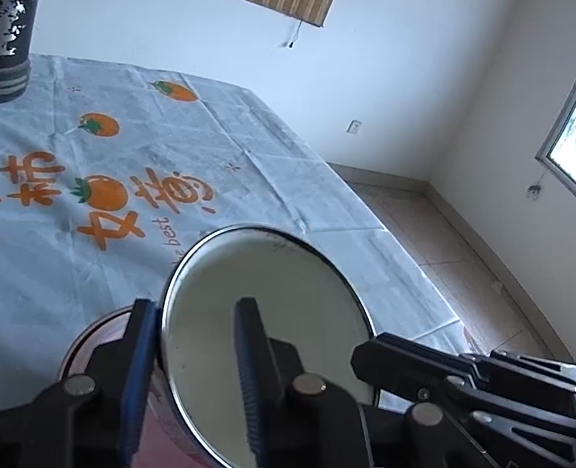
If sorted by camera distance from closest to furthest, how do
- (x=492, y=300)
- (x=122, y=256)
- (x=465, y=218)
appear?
(x=122, y=256)
(x=492, y=300)
(x=465, y=218)

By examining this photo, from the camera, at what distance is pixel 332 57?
6.978 ft

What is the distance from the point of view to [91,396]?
0.229 feet

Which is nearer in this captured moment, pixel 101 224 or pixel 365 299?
pixel 101 224

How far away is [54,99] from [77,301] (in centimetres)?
34.5

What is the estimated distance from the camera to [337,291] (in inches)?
7.09

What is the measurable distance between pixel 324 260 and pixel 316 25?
6.906 feet

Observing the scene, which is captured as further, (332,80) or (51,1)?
(332,80)

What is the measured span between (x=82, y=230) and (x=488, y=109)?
11.285ft

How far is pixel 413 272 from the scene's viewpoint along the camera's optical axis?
49.6cm

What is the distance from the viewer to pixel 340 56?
215.0cm

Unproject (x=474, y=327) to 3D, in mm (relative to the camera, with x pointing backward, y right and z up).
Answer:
(-2135, 1146, -556)

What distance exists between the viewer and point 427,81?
8.622 ft

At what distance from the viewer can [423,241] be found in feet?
8.816

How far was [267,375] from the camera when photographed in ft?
0.288

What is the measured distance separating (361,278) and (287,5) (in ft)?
5.986

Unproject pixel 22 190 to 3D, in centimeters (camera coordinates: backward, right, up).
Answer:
(-28.9, -23.4, 3.8)

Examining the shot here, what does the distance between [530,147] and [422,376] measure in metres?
3.283

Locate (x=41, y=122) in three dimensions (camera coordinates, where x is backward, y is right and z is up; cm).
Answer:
(-38.2, -28.6, 13.3)

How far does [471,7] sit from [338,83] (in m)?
1.337

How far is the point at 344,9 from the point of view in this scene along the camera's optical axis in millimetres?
1948

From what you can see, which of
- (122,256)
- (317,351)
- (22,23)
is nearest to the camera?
(317,351)

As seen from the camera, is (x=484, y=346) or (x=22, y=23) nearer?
(x=22, y=23)
